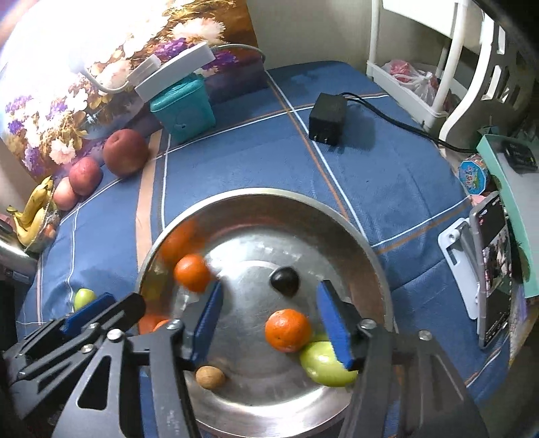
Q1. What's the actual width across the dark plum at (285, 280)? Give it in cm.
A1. About 2.8 centimetres

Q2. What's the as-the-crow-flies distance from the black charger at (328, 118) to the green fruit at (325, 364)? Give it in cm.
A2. About 24.2 centimetres

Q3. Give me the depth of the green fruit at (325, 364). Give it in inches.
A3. About 5.0 inches

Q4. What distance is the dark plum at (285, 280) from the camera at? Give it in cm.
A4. About 17.0 centimetres

